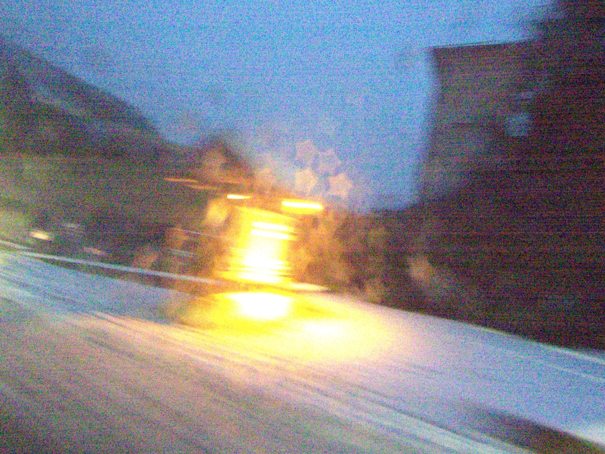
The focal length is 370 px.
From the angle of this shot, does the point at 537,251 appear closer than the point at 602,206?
Yes

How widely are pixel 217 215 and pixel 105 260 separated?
142 inches

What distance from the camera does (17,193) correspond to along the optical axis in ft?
56.2

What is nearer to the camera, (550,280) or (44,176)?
(550,280)

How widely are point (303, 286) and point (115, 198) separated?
9.25m

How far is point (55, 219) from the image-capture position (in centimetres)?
1193

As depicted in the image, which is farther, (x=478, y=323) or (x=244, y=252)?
(x=478, y=323)

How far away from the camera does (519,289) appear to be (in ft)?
25.1

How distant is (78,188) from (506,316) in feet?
51.3

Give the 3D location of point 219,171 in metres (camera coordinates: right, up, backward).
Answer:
(-1.30, 0.83, -5.82)

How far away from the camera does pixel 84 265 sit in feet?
30.0

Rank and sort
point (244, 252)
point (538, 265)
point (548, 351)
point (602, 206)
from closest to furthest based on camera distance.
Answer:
point (244, 252) < point (548, 351) < point (538, 265) < point (602, 206)

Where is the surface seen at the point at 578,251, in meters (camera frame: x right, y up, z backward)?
(5.06, -0.43, -7.04)

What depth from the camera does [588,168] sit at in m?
7.93

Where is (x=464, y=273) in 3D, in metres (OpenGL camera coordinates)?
(3.81, -1.07, -8.95)

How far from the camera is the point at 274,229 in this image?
21.6 feet

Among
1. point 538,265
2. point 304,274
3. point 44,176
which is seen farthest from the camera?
point 44,176

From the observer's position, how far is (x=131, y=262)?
386 inches

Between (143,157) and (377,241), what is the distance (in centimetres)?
943

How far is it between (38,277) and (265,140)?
530cm

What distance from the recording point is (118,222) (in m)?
11.2

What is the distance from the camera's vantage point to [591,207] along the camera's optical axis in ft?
25.8

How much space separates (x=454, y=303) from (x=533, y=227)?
2.37 meters
